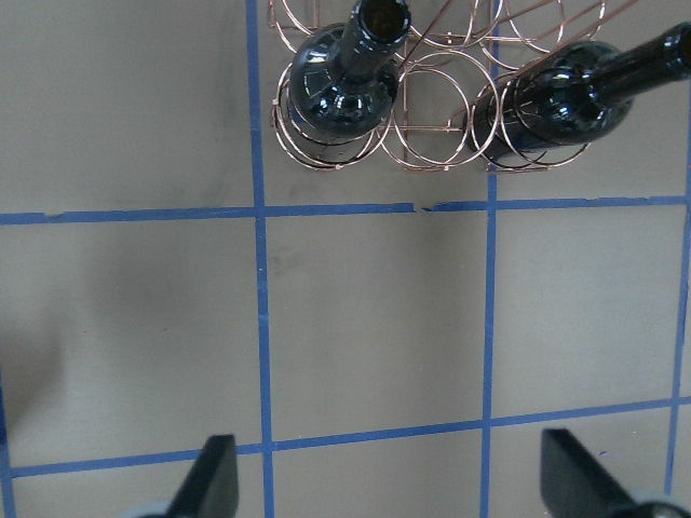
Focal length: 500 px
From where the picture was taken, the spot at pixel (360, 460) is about 525 mm away.
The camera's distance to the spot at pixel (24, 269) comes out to 446 mm.
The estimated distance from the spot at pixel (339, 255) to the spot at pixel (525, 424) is 285 mm.
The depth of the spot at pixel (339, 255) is 494 mm.
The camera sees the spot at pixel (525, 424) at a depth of 554 mm.
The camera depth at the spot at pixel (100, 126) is 442 mm.
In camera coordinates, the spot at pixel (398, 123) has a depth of 487 mm.
